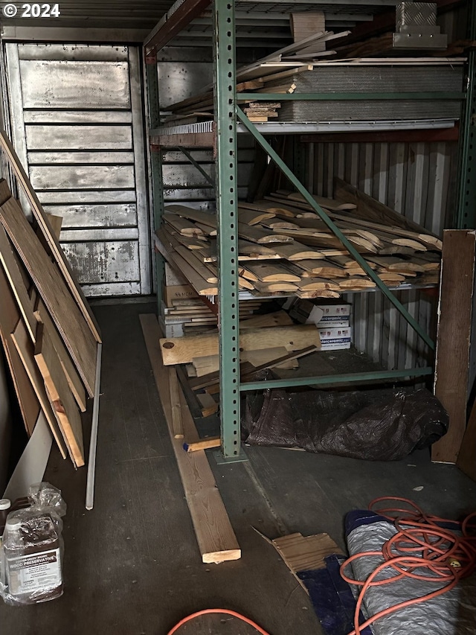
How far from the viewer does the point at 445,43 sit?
11.8 feet

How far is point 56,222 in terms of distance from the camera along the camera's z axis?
22.0 feet

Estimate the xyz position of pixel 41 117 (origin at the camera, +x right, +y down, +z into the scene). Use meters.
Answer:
(-2.42, -2.46, 7.46)

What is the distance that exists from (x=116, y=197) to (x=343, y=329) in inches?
144

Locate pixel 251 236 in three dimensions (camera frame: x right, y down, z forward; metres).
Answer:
(0.09, -0.55, 4.10)

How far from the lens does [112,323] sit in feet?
23.4

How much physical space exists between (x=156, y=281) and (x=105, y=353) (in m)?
1.47

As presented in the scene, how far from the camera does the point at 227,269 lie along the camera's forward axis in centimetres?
365

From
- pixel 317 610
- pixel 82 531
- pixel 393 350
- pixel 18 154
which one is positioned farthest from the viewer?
pixel 18 154

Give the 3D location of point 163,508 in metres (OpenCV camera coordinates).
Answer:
(-0.42, 1.07, 3.43)

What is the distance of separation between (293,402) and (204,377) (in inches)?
37.7

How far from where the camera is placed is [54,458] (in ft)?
13.1

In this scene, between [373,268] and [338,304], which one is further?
[338,304]

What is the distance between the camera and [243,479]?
3.70 m

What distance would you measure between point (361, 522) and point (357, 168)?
3.57 metres

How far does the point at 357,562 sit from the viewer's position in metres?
2.85

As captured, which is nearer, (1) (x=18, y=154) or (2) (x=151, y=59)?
(2) (x=151, y=59)

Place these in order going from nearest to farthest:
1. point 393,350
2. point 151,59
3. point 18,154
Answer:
point 393,350 < point 151,59 < point 18,154

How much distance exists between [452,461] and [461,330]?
851mm

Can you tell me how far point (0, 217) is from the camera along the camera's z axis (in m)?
4.17

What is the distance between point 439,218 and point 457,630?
2.85m

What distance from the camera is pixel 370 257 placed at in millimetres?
3975

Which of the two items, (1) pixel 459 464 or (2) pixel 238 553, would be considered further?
(1) pixel 459 464
